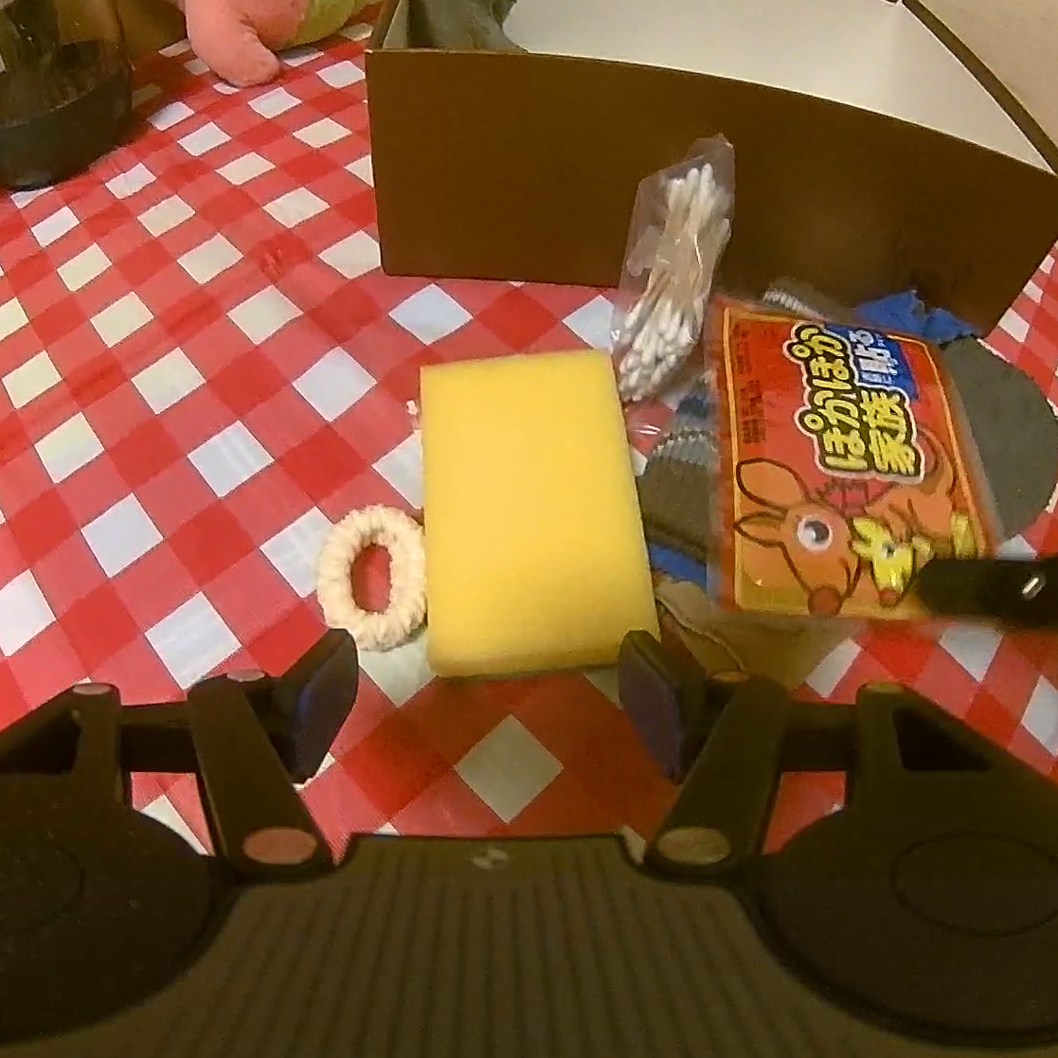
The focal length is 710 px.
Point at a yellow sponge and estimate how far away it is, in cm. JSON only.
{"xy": [532, 510], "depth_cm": 22.3}
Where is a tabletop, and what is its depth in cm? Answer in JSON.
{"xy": [65, 400], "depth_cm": 28.0}
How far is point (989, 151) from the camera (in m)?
0.224
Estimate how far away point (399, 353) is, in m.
0.298
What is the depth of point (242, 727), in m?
0.083
